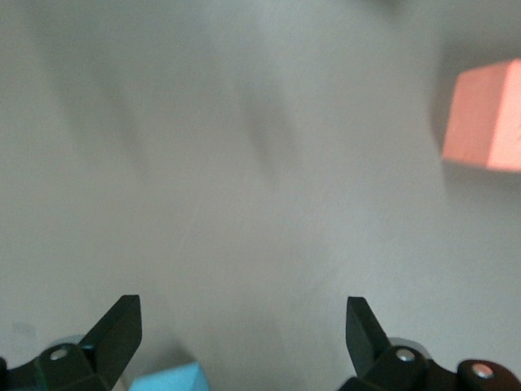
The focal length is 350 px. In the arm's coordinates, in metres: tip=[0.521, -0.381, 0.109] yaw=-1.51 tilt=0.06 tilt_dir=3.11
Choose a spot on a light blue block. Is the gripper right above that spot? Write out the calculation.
Light blue block: at (183, 382)
Spot straight below the gripper: (253, 243)
Error right in the picture ≈ -0.059 m
Error up in the picture ≈ -0.111 m
Picture right, in the arm's axes = (cos(yaw), sin(yaw)) = (cos(-1.51), sin(-1.51)) = (0.061, -0.998)
Picture up, in the arm's axes = (-sin(yaw), cos(yaw)) = (0.998, 0.061)
Move = error right × picture right + error up × picture up = -0.059 × (0.061, -0.998) + (-0.111) × (0.998, 0.061) = (-0.114, 0.052) m
Target = tip + move = (0.521, -0.381) + (-0.114, 0.052) = (0.407, -0.329) m
Distance to move = √((-0.114)² + 0.052²) = 0.125 m
Lined up (within 0.02 m)? 0.125 ≥ 0.02, so no
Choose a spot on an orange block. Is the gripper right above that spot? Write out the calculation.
Orange block: at (500, 115)
Spot straight below the gripper: (253, 243)
Error right in the picture ≈ 0.151 m
Error up in the picture ≈ 0.095 m
Picture right, in the arm's axes = (cos(yaw), sin(yaw)) = (cos(-1.51), sin(-1.51)) = (0.061, -0.998)
Picture up, in the arm's axes = (-sin(yaw), cos(yaw)) = (0.998, 0.061)
Move = error right × picture right + error up × picture up = 0.151 × (0.061, -0.998) + 0.095 × (0.998, 0.061) = (0.104, -0.145) m
Target = tip + move = (0.521, -0.381) + (0.104, -0.145) = (0.625, -0.526) m
Distance to move = √(0.104² + (-0.145)²) = 0.178 m
Lined up (within 0.02 m)? 0.178 ≥ 0.02, so no
